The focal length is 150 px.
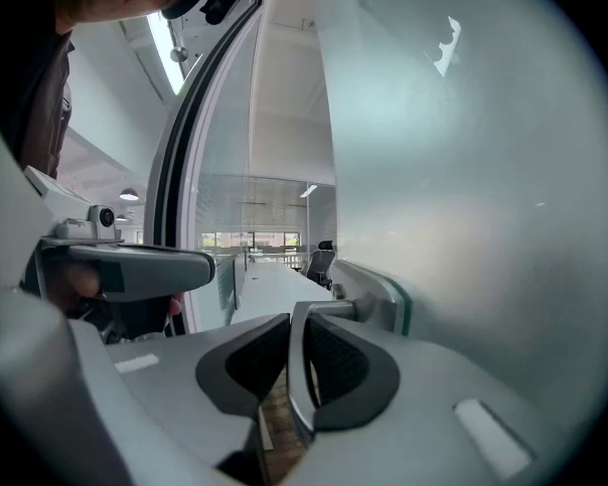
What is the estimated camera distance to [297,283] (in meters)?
1.23

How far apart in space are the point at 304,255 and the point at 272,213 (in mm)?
1072

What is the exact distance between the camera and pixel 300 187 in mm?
3049

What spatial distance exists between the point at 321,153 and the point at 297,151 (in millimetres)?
540

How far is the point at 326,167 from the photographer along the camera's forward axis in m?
3.04

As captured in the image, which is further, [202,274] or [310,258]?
[310,258]

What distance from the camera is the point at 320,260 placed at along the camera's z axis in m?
2.77

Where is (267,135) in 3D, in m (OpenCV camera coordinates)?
(-0.712, -2.076, 2.529)

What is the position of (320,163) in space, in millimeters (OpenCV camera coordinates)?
(349, -1685, 2986)

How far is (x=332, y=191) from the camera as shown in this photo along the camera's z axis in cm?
328.4

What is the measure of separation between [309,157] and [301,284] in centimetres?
270.4

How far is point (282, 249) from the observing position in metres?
3.06

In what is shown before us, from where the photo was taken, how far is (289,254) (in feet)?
10.09

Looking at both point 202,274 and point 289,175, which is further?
point 289,175

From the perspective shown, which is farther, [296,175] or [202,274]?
[296,175]

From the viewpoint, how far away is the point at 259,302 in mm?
791

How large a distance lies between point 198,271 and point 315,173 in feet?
10.65

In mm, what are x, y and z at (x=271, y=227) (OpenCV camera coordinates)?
(-652, -301, 2978)

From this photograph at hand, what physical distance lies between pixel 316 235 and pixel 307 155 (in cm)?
169.8

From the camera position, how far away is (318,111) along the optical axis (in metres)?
2.40

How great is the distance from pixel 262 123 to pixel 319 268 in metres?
2.97
